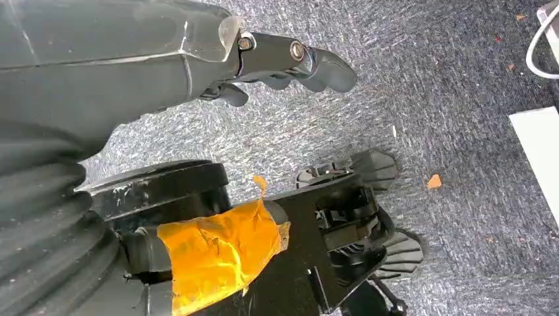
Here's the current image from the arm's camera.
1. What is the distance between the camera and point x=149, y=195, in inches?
5.9 inches from the camera.
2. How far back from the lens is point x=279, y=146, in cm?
Around 67.5 centimeters.
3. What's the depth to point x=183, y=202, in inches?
I'd say 6.4 inches.
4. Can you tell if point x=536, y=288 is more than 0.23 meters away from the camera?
Yes
